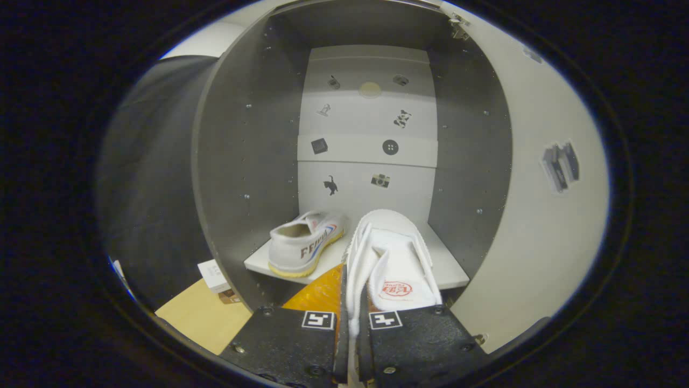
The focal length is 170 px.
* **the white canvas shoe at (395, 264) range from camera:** 137 millimeters
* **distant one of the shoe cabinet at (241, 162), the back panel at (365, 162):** the back panel
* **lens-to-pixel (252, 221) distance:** 253 millimeters
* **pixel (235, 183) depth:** 211 millimeters
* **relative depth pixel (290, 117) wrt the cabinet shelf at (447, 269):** 137 millimeters
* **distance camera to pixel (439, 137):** 359 millimeters
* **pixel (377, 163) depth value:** 404 millimeters
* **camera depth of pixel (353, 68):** 348 millimeters
